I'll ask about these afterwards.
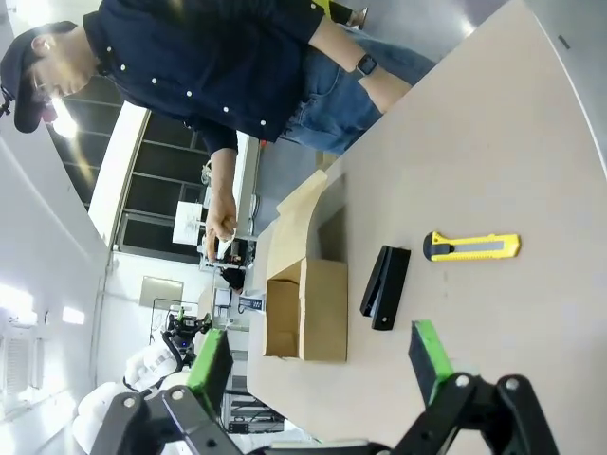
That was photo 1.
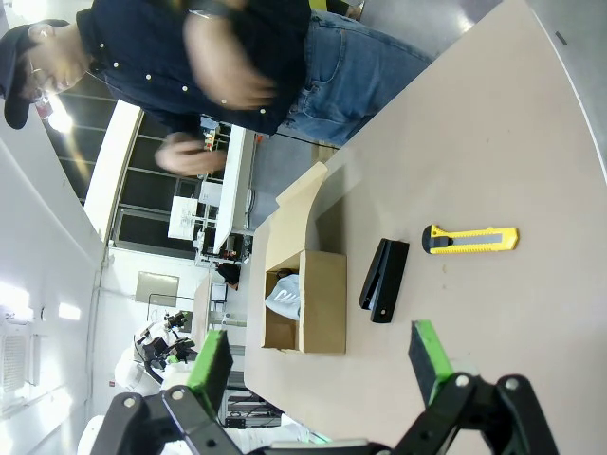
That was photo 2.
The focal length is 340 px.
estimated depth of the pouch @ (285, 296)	0.7 m.
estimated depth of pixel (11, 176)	1.9 m.
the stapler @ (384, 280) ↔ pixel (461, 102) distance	0.3 m.
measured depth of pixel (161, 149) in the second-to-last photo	6.5 m.
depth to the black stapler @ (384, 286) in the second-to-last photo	0.5 m.
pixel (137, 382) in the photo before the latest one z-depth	1.9 m.
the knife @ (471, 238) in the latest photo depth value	0.4 m.
